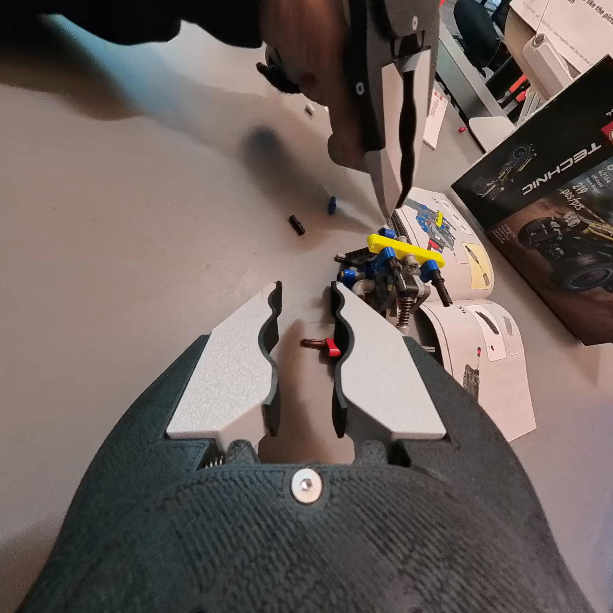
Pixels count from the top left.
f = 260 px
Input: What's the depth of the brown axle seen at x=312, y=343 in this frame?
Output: 6.8 inches.
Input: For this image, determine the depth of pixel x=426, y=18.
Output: 6.1 inches.
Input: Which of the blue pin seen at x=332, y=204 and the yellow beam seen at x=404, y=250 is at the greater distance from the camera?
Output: The blue pin.
